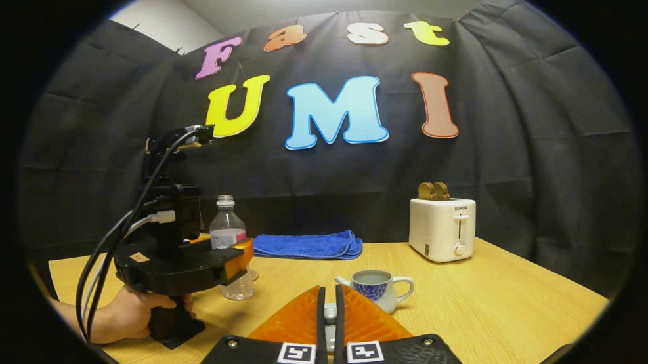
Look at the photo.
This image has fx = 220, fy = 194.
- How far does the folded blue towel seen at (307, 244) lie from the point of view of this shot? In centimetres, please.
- 60.1 cm
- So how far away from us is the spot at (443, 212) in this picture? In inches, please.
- 16.5 in
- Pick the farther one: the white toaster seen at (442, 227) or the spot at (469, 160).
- the spot at (469, 160)
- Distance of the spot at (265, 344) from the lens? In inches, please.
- 2.3 in
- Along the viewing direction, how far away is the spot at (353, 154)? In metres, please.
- 0.698 m
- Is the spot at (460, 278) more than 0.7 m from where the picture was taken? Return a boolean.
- false
